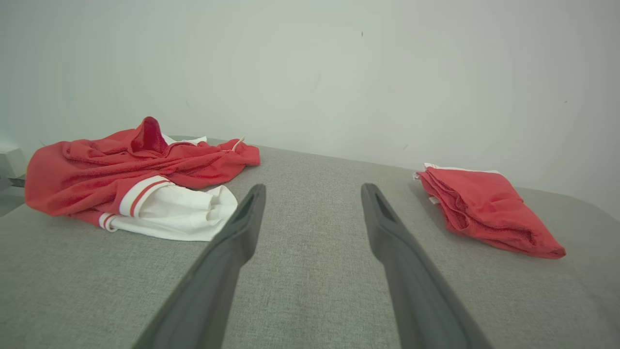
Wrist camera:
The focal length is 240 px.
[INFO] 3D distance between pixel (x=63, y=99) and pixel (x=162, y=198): 68cm
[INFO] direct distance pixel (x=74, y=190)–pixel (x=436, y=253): 40cm
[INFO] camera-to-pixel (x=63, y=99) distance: 60cm
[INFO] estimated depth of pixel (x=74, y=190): 23cm
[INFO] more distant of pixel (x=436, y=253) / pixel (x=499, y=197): Pixel (x=499, y=197)
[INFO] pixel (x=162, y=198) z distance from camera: 23cm
